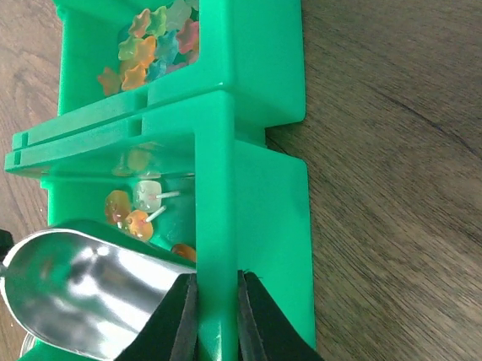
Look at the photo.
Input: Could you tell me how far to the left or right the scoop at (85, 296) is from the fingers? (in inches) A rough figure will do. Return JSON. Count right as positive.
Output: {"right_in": -2}
